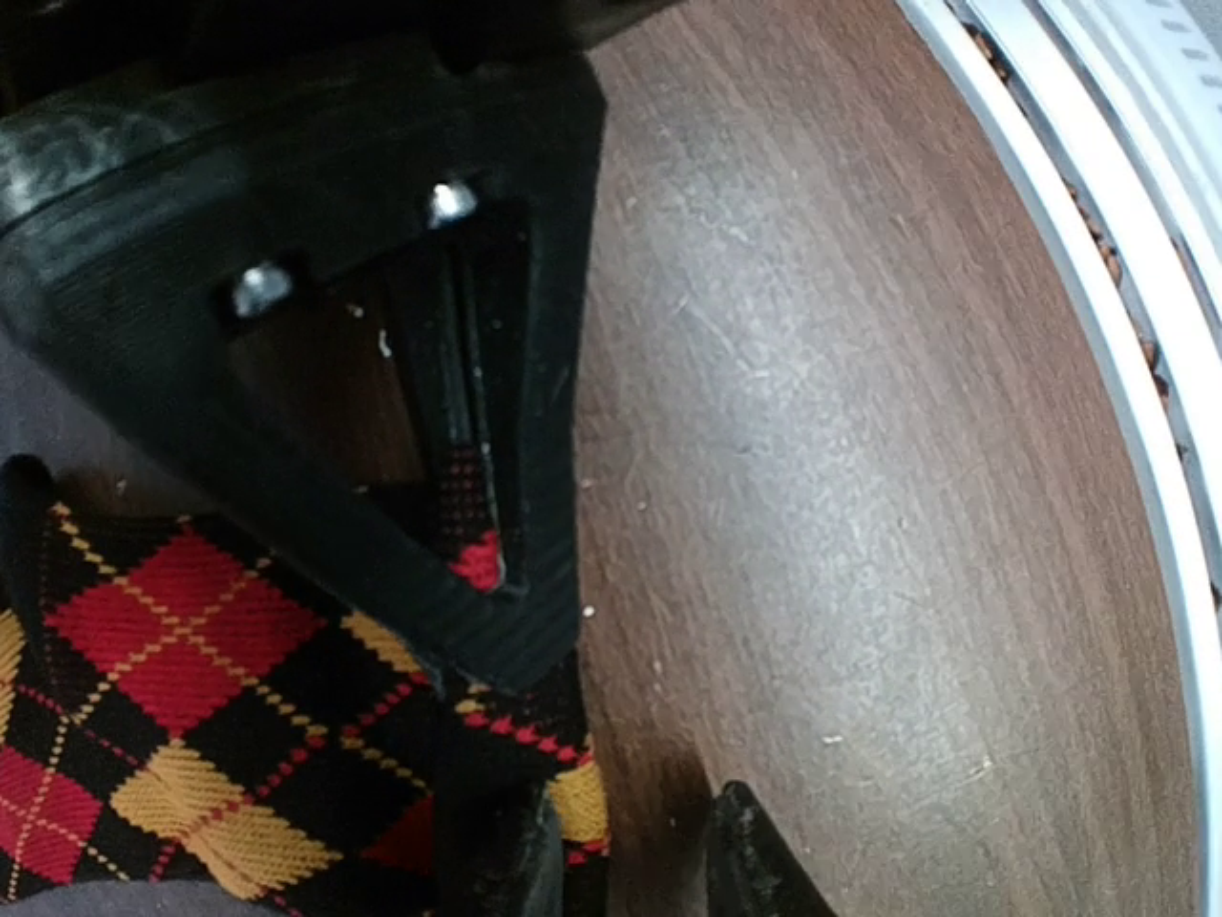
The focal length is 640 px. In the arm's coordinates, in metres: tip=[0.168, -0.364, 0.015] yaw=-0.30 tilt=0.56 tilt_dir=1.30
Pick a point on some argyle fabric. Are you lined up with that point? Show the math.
Argyle fabric: pixel (210, 721)
Where the gripper would land: (635, 794)
Gap right in the image ≈ -0.073 m
Gap up in the image ≈ 0.011 m
Image right, in the arm's axes = (cos(yaw), sin(yaw)) = (cos(-0.30), sin(-0.30)) = (0.955, -0.296)
Image up, in the arm's axes = (-sin(yaw), cos(yaw)) = (0.296, 0.955)
Move = gap right * image right + gap up * image up = -0.073 * (0.955, -0.296) + 0.011 * (0.296, 0.955) = (-0.066, 0.032) m
New position = tip + move = (0.168, -0.364) + (-0.066, 0.032) = (0.102, -0.332) m
Distance to move = sqrt((-0.066)^2 + 0.032^2) = 0.073 m
Lined up (within 0.02 m)? 0.073 >= 0.02, so no
